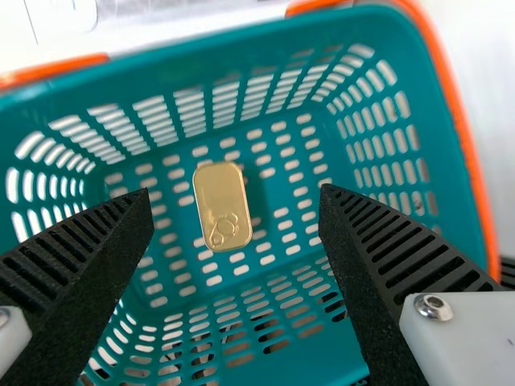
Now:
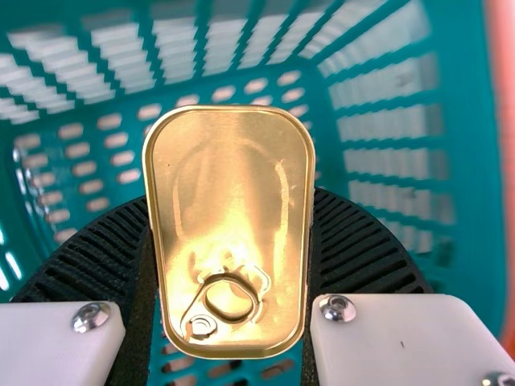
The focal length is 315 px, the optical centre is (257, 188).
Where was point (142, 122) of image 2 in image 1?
[195, 158]
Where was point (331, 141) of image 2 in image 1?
[342, 164]
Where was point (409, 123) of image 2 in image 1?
[398, 142]
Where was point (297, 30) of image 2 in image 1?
[309, 80]
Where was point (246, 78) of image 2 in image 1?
[271, 121]
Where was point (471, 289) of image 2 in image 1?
hidden
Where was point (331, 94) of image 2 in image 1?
[340, 127]
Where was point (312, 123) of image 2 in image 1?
[323, 152]
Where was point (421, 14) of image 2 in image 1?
[392, 66]
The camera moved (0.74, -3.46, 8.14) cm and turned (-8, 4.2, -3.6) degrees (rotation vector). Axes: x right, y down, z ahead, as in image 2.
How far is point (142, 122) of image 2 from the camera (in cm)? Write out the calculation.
Same point in image 1: (195, 158)
Lens distortion: small
With the camera's turn undone = (195, 158) rotated by (8, -4.2, 3.6) degrees = (172, 107)
Disparity in x = 172 - 142 = 30 px
Pixels from centre = 172 - 257 = -85 px
Depth = (focal length × move right - pixels from centre × move ahead) / disparity = (315 × 0.74 - (-85) × 8.14) / 30 = (233.1 - (-691.9)) / 30 = 925 / 30 = 30.8 cm
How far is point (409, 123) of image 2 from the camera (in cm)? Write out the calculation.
Same point in image 1: (398, 142)
Lens distortion: small
With the camera's turn undone = (398, 142) rotated by (8, -4.2, 3.6) degrees = (379, 106)
Disparity in x = 379 - 409 = -30 px
Pixels from centre = 379 - 257 = 122 px
Depth = (focal length × move right - pixels from centre × move ahead) / disparity = (315 × 0.74 - 122 × 8.14) / (-30) = (233.1 - 993.08) / (-30) = -759.98 / (-30) = 25.3 cm
